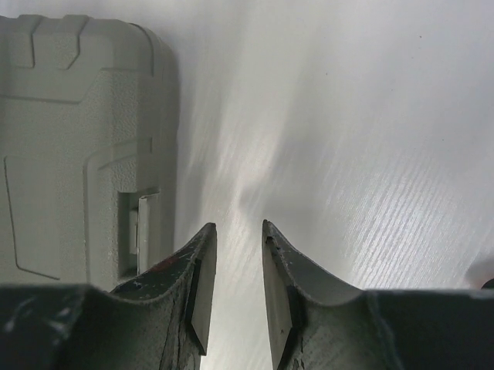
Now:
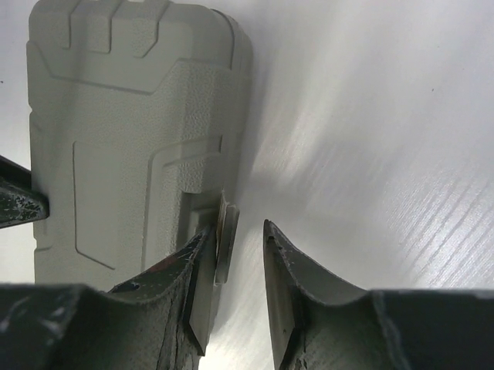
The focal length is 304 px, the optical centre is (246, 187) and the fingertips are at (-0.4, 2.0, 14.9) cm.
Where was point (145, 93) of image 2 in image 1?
[72, 103]
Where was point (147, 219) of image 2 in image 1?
[88, 222]
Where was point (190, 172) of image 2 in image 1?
[124, 172]
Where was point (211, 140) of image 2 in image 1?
[141, 142]
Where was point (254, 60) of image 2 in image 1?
[175, 66]
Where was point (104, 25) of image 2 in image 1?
[25, 41]
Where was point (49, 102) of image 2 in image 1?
out of view
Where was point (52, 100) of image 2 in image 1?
out of view
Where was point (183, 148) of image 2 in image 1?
[114, 151]
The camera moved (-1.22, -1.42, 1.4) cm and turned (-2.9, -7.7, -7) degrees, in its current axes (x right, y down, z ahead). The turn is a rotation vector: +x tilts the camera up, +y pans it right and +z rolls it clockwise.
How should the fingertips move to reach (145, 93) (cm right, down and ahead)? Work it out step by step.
In image 1: (72, 103)
Lens distortion: small, but the parallax is too slight for a reliable depth
Estimated depth ≈ 13.0 cm
Right of the camera = (x - centre x) × depth / focal length = (145 - 246) × 13.0 / 304 = -4.3 cm
Down from the camera = (y - centre y) × depth / focal length = (93 - 187) × 13.0 / 304 = -4.0 cm
Offset = (right, down, depth) - fingertips = (-4.3, -4.0, 13.0) - (-0.4, 2.0, 14.9) = (-3.9, -6.0, -1.9) cm
Would the fingertips close on that exact spot? no
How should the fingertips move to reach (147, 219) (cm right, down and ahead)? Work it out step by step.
In image 1: (88, 222)
Lens distortion: small
With the camera's turn undone = (88, 222) rotated by (2.9, 7.7, 7) degrees = (135, 189)
Disparity in y = 189 - 219 = -30 px
Pixels from centre = 189 - 187 = 2 px
Depth = (focal length × move down - pixels from centre × move ahead) / disparity = (304 × (-1.42) - 2 × 1.4) / (-30) = (-431.68 - 2.8) / (-30) = -434.48 / (-30) = 14.5 cm
Right of the camera = (x - centre x) × depth / focal length = (147 - 246) × 14.5 / 304 = -4.7 cm
Down from the camera = (y - centre y) × depth / focal length = (219 - 187) × 14.5 / 304 = 1.5 cm
Offset = (right, down, depth) - fingertips = (-4.7, 1.5, 14.5) - (-0.4, 2.0, 14.9) = (-4.3, -0.5, -0.4) cm
Would the fingertips close on that exact spot? maybe
